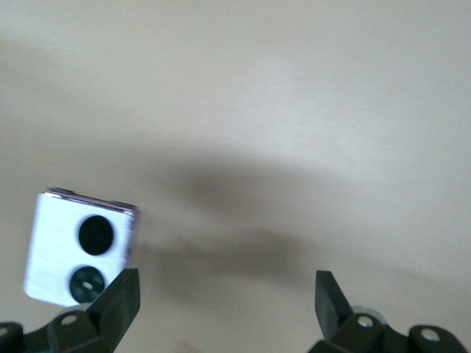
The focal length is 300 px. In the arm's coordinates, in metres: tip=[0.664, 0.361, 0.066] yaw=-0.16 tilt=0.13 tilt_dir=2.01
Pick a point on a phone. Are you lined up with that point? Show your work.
Phone: at (83, 234)
Spot straight below the gripper: (241, 243)
Gap right in the picture: about -0.119 m
Gap up in the picture: about 0.010 m
Picture right, in the arm's axes = (cos(yaw), sin(yaw)) = (cos(-0.16), sin(-0.16)) = (0.987, -0.159)
Picture up, in the arm's axes = (-sin(yaw), cos(yaw)) = (0.159, 0.987)
Move = gap right * picture right + gap up * picture up = -0.119 * (0.987, -0.159) + 0.010 * (0.159, 0.987) = (-0.116, 0.029) m
Target = tip + move = (0.664, 0.361) + (-0.116, 0.029) = (0.548, 0.390) m
Length of the move = sqrt((-0.116)^2 + 0.029^2) = 0.120 m
Lined up (within 0.02 m)? 0.120 >= 0.02, so no
